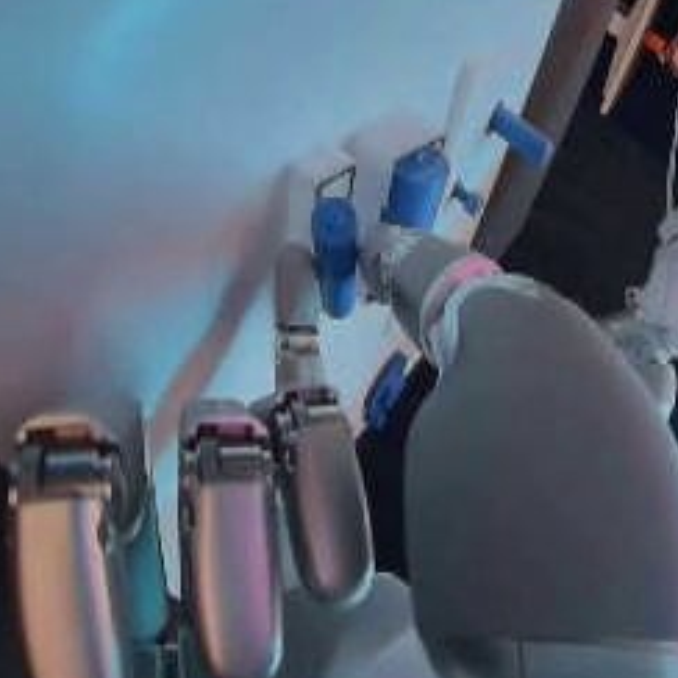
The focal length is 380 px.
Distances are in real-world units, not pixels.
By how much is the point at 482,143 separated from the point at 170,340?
226mm

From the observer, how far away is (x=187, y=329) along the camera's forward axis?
0.402ft

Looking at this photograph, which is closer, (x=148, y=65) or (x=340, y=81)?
(x=148, y=65)

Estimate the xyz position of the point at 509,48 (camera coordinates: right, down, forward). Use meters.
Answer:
(0.106, -0.152, 0.199)

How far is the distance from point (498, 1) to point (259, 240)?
166 mm

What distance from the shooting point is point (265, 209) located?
0.12m

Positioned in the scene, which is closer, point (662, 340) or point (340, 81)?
point (340, 81)

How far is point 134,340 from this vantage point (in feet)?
0.35

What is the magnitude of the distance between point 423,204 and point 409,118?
0.136 feet

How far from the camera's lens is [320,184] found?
0.12 metres

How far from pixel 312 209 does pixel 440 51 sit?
0.09 meters

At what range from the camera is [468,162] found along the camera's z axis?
236 millimetres

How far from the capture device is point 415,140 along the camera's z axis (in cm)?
14.1

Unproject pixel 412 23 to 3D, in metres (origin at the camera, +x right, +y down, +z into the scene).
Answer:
(0.027, -0.099, 0.126)

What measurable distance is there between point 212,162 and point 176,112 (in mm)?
18

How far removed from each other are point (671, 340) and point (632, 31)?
1.47m

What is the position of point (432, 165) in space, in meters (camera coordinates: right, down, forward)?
(0.037, -0.056, 0.142)

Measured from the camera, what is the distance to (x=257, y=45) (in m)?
0.09

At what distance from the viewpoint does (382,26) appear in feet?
0.38

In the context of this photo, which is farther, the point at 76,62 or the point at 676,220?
the point at 676,220

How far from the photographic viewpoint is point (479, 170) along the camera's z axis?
265 millimetres

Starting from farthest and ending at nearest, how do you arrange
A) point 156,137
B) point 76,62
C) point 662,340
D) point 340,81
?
1. point 662,340
2. point 340,81
3. point 156,137
4. point 76,62

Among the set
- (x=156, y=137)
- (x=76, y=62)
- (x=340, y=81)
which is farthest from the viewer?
(x=340, y=81)
